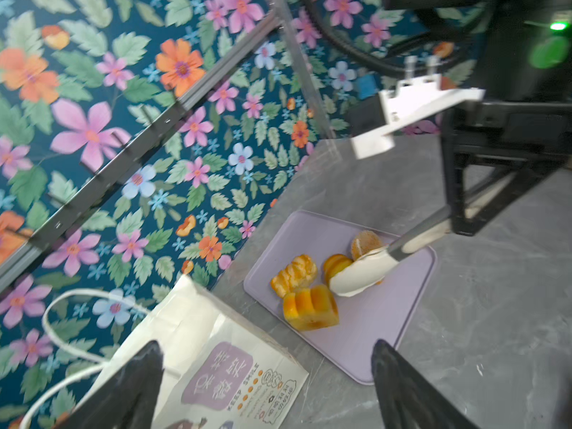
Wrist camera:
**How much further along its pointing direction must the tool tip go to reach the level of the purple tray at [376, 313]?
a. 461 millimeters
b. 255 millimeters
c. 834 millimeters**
b

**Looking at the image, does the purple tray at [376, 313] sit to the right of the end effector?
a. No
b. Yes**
b

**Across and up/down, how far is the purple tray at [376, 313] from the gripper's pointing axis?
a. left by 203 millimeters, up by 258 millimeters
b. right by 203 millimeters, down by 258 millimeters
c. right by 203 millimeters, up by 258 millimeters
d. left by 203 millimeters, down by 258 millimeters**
b

